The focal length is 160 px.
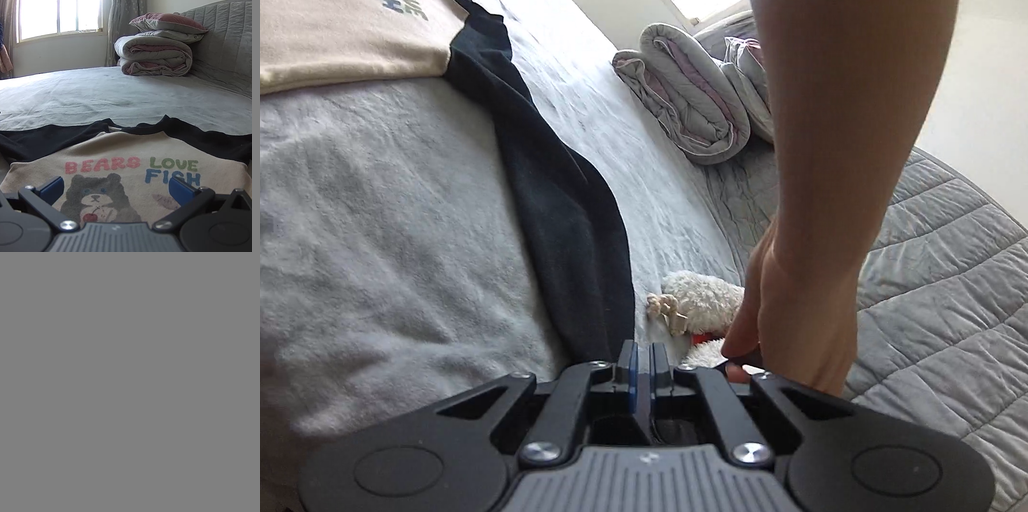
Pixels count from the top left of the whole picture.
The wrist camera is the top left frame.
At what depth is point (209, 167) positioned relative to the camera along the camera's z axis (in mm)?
230

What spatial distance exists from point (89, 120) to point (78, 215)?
264mm

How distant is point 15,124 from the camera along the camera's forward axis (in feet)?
1.206

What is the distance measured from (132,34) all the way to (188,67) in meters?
1.596

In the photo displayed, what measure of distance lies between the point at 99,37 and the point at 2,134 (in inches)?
92.24

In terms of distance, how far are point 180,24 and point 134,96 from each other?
75.4 cm

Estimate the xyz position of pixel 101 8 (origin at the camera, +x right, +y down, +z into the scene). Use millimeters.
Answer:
(-347, -1829, 2020)

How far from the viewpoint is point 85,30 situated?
2.205 m

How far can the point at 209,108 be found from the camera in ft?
1.652

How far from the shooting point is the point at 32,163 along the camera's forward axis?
216 mm

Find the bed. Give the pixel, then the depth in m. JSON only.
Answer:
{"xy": [118, 94], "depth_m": 0.594}

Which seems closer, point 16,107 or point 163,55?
point 16,107

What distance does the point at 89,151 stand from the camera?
262mm

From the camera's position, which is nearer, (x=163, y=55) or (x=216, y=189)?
(x=216, y=189)

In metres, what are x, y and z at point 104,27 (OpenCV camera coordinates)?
(-0.300, -1.508, 2.144)

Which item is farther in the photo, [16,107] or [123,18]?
[123,18]

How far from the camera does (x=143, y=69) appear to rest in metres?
1.009

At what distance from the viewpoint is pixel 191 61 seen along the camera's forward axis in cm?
102.0

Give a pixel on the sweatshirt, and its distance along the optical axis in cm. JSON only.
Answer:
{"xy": [125, 160], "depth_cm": 24.5}
